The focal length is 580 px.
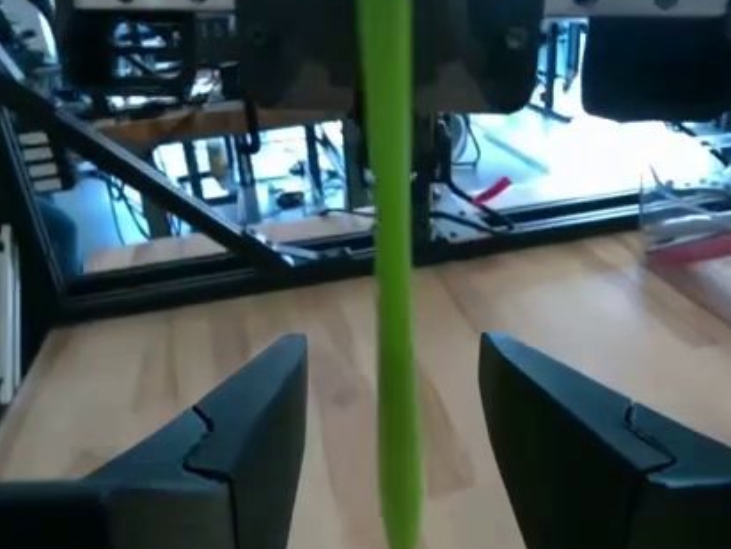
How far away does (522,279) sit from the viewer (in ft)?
1.814

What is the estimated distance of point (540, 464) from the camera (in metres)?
0.085

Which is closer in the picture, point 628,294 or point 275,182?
point 628,294

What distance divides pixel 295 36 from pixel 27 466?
14.52 inches

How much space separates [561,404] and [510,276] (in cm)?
49.7

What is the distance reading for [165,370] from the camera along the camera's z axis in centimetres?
46.8

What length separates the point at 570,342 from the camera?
457 mm

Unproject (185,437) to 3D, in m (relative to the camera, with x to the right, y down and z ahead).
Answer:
(-0.021, 0.019, 0.066)

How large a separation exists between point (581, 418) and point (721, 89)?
0.122 metres

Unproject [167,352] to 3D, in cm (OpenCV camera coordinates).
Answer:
(-16.8, 6.6, 49.0)

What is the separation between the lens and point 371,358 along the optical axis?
0.461 meters

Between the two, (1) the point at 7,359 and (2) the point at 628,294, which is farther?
(2) the point at 628,294

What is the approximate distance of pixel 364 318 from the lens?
0.515 meters

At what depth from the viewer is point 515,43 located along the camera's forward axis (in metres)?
0.135

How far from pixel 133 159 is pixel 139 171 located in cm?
1.3

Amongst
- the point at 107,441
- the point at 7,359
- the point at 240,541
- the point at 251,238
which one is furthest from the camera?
the point at 251,238

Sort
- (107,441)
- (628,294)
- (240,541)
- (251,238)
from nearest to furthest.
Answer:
(240,541) < (107,441) < (628,294) < (251,238)

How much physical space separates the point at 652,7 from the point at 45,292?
53.6cm

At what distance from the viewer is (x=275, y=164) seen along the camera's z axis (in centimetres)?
297.9

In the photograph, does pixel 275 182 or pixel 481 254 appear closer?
pixel 481 254

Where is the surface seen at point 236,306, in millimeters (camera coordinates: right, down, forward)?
(-124, 30, 555)

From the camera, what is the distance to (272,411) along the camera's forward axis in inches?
2.94

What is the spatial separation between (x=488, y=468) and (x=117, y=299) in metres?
0.382
